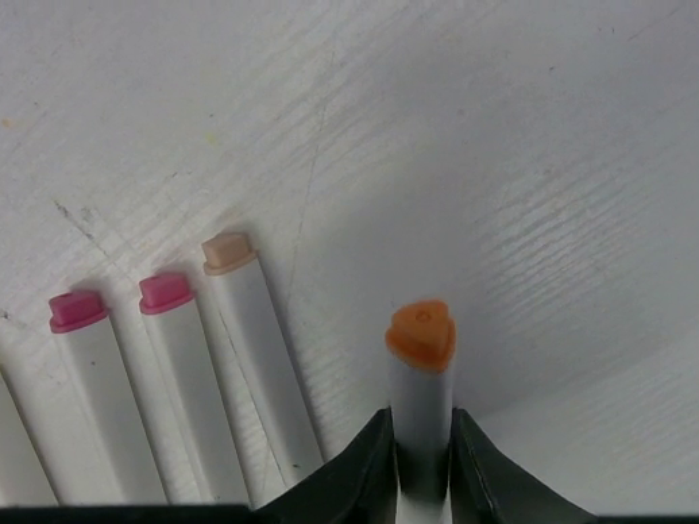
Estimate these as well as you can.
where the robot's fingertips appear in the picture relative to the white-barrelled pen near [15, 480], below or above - above
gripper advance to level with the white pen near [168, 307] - 6 mm
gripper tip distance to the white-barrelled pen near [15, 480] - 125 mm
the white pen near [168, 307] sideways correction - left 62 mm
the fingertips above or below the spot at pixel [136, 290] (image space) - below
